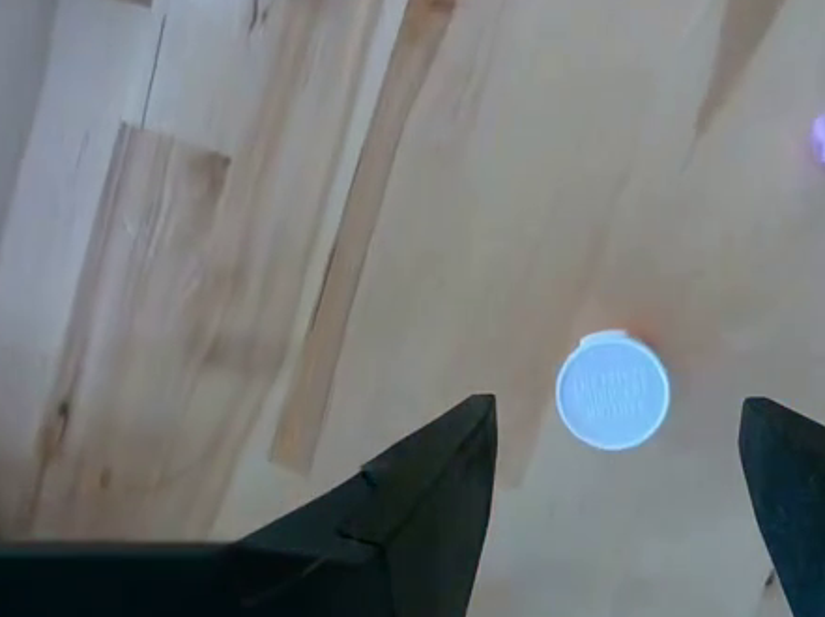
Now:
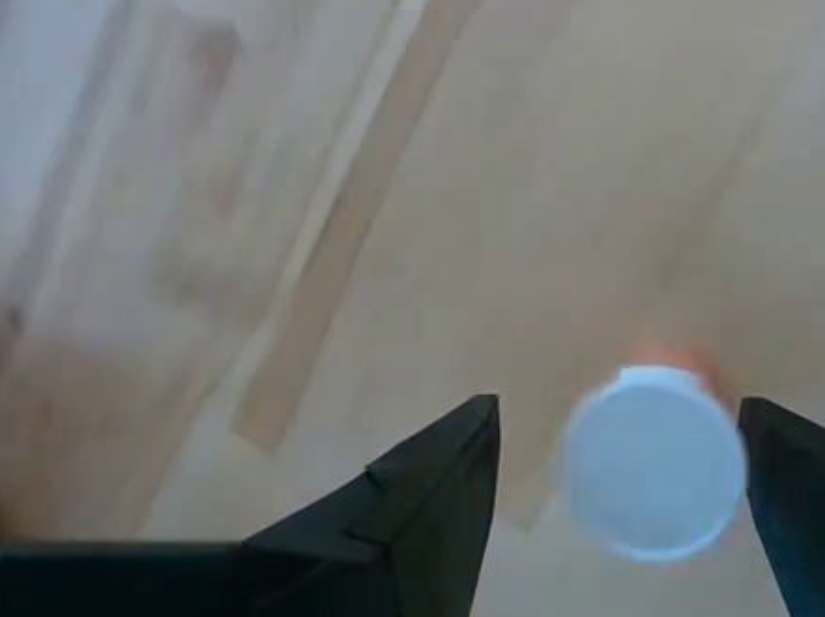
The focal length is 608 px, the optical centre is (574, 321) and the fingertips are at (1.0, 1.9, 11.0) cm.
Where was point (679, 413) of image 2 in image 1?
[625, 357]
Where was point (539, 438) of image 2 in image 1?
[527, 419]
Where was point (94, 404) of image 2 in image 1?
[146, 466]
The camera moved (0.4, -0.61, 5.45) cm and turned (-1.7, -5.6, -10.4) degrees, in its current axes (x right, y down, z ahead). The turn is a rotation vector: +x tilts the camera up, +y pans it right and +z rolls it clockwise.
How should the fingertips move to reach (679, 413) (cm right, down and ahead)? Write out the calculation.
Match in image 1: (625, 357)
Lens distortion: small
Corrected for the turn = (625, 357) rotated by (1.7, 5.6, 10.4) degrees = (679, 353)
Shift in y = 353 - 413 = -60 px
Pixels from centre = 353 - 321 = 32 px
Depth = (focal length * move down - pixels from centre * move ahead) / shift = (608 * (-0.61) - 32 * 5.45) / (-60) = (-370.88 - 174.4) / (-60) = -545.28 / (-60) = 9.1 cm
Right of the camera = (x - centre x) * depth / focal length = (679 - 574) * 9.1 / 608 = 1.6 cm
Down from the camera = (y - centre y) * depth / focal length = (413 - 321) * 9.1 / 608 = 1.4 cm
Offset = (right, down, depth) - fingertips = (1.6, 1.4, 9.1) - (1.0, 1.9, 11.0) = (0.6, -0.5, -1.9) cm
Would the fingertips close on that exact spot? maybe
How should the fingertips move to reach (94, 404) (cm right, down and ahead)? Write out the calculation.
Match in image 1: (146, 466)
Lens distortion: small
Corrected for the turn = (146, 466) rotated by (1.7, 5.6, 10.4) degrees = (215, 370)
Shift in x = 215 - 94 = 121 px
Pixels from centre = 215 - 574 = -359 px
Depth = (focal length * move right - pixels from centre * move ahead) / shift = (608 * 0.4 - (-359) * 5.45) / 121 = (243.2 - (-1956.55)) / 121 = 2199.75 / 121 = 18.2 cm
Right of the camera ~ -14.6 cm
Down from the camera ~ 2.5 cm
Offset = (right, down, depth) - fingertips = (-14.6, 2.5, 18.2) - (1.0, 1.9, 11.0) = (-15.6, 0.6, 7.2) cm
Would the fingertips close on that exact spot? no
